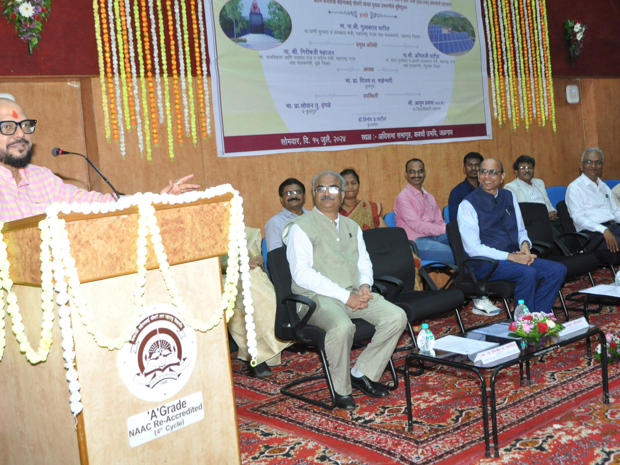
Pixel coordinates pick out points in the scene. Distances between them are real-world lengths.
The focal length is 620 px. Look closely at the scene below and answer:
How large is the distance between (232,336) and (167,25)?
2743mm

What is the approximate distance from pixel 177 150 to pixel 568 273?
3.44m

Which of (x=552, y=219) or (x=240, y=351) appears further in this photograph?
(x=552, y=219)

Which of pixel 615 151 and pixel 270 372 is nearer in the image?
pixel 270 372

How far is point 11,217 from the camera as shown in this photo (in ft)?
7.54

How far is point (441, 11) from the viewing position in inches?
274

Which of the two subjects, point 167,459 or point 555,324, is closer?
point 167,459

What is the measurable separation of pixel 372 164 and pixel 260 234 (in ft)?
5.95

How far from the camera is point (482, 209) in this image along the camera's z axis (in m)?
4.86

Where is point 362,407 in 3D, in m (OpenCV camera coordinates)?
(0.29, 0.99, 3.51)

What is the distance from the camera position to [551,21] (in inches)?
318

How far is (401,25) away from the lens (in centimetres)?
668

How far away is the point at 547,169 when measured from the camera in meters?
8.09

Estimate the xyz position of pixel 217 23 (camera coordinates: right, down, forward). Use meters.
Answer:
(-0.82, -1.87, 5.53)

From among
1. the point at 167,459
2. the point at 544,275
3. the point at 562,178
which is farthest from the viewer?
the point at 562,178

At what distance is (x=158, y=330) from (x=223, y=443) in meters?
0.46

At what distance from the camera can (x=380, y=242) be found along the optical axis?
14.3 feet

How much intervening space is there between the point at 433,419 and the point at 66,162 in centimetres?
358

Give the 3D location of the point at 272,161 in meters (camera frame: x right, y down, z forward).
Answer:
(-0.36, -0.68, 5.90)

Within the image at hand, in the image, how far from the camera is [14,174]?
2.39 m

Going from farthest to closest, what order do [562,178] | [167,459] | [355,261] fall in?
[562,178] > [355,261] > [167,459]

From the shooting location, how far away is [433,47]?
6.90 m

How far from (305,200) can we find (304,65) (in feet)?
4.27
